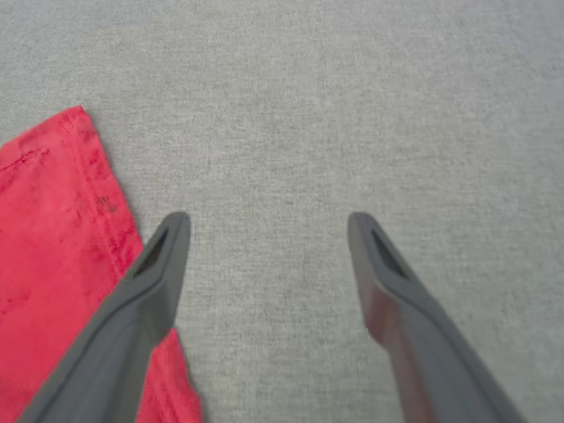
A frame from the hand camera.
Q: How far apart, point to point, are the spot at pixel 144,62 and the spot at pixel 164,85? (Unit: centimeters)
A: approximately 2.9 cm
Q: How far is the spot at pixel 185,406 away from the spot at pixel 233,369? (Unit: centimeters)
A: approximately 2.6 cm
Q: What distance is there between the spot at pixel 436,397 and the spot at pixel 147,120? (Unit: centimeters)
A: approximately 22.2 cm
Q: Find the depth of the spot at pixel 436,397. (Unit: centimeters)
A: approximately 6.6 cm
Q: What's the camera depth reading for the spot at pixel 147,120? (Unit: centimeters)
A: approximately 23.9 cm
